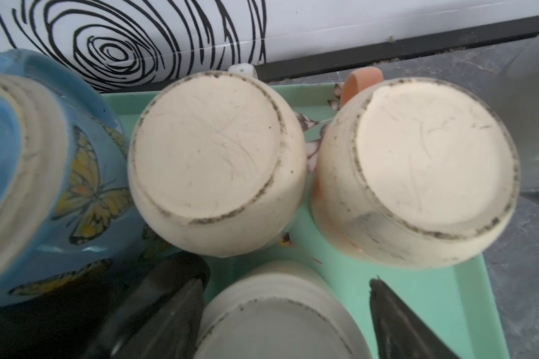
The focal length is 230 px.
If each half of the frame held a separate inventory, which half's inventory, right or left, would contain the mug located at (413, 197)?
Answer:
right
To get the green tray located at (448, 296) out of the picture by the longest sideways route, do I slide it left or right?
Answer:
left
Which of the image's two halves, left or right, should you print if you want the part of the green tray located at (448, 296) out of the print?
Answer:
left
